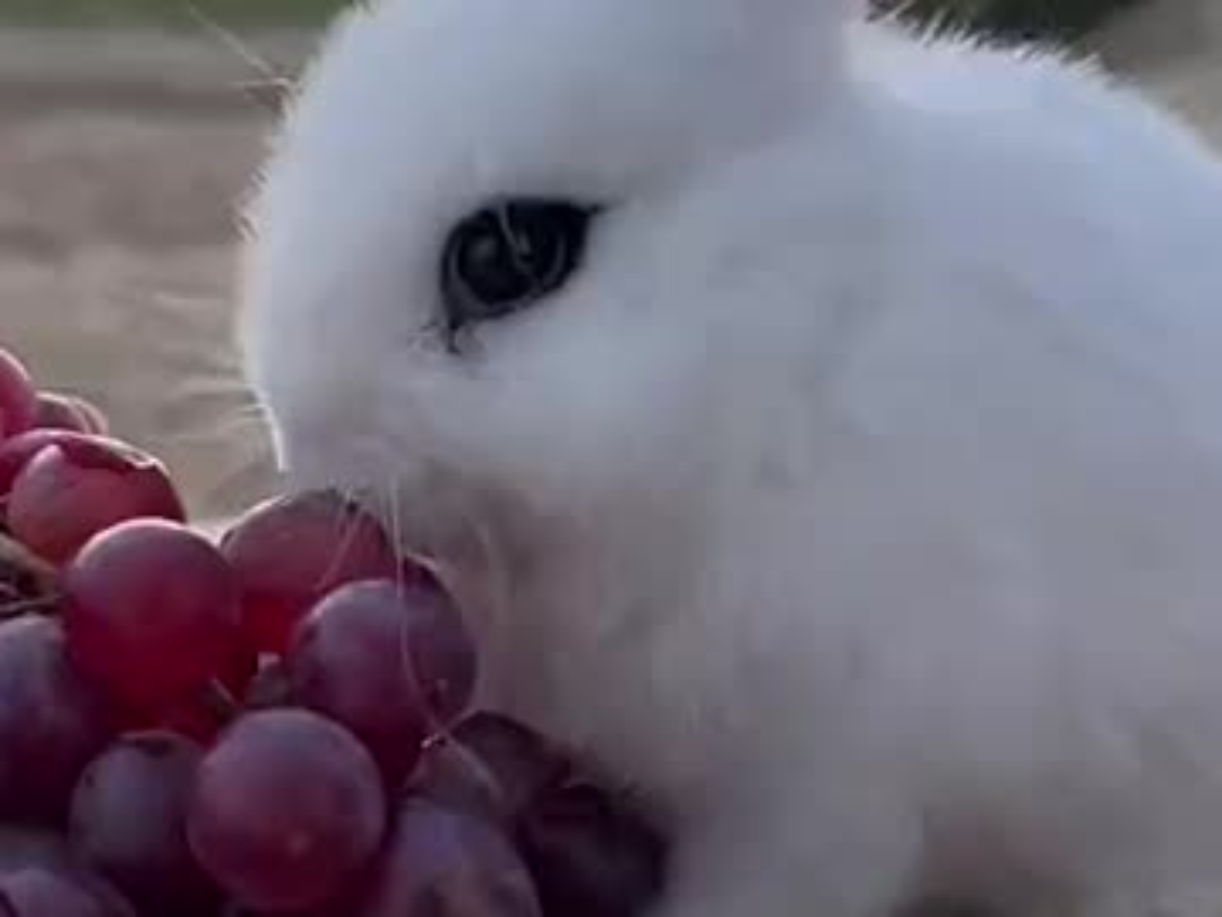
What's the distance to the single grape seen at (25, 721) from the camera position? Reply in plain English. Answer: I'd estimate 53.4 cm.
